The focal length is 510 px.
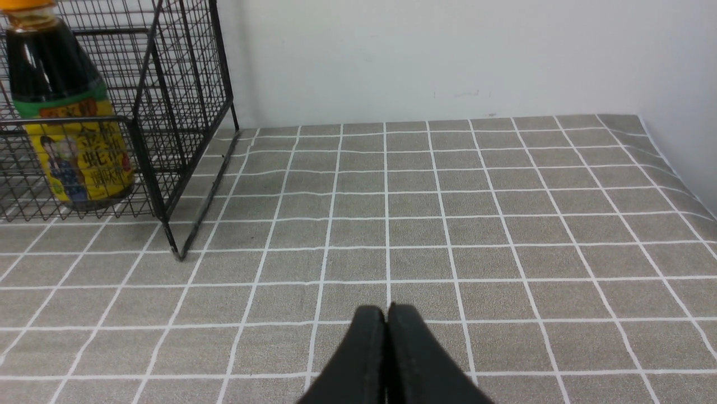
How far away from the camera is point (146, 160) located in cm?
35.0

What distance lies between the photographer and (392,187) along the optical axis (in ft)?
1.55

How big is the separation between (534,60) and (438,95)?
0.349 feet

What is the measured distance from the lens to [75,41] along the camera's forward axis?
0.34m

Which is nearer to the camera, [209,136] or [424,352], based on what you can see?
[424,352]

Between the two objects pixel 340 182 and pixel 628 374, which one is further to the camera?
pixel 340 182

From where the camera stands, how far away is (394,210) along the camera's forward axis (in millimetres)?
443

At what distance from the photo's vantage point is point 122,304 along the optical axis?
35.9cm

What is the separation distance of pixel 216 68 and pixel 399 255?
0.30m

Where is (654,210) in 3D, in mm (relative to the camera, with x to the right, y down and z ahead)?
(239, 0, 429)

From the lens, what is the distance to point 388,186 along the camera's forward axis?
47.5 centimetres

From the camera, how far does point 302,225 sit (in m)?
0.43

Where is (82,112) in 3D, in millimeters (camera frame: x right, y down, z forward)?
(-194, -67, 345)

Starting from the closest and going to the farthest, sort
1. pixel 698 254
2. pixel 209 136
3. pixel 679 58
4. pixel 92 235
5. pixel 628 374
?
pixel 628 374 < pixel 698 254 < pixel 92 235 < pixel 209 136 < pixel 679 58

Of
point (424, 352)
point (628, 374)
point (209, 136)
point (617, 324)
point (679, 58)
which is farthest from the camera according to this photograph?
point (679, 58)

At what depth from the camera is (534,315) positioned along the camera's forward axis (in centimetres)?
33.5

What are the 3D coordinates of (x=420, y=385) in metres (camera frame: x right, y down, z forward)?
(0.008, 0.027, 0.080)

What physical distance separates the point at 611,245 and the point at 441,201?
14.0 cm

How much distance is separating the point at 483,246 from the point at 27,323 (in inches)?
12.98

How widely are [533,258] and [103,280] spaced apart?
322 mm

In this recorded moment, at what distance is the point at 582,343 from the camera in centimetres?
31.5

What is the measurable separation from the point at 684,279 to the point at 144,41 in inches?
21.13

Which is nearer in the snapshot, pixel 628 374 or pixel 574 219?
pixel 628 374
